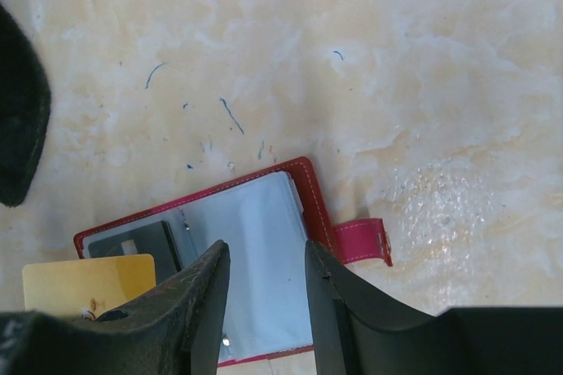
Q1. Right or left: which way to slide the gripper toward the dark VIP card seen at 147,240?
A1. Left for the dark VIP card seen at 147,240.

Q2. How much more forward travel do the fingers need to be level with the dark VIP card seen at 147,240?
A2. Roughly 34 millimeters.

